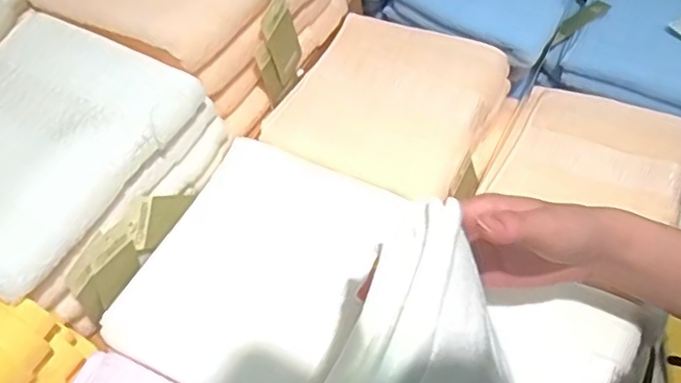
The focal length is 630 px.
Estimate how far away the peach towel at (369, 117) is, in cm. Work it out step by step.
Opposite edges: (308, 71), (483, 137)
Real size ≈ 16.3 cm
Size in the image = √((483 − 308)² + (137 − 71)²) = 187 px
Depth = focal length × real size / size in the image = 630 × 16.3 / 187 = 54.9 cm
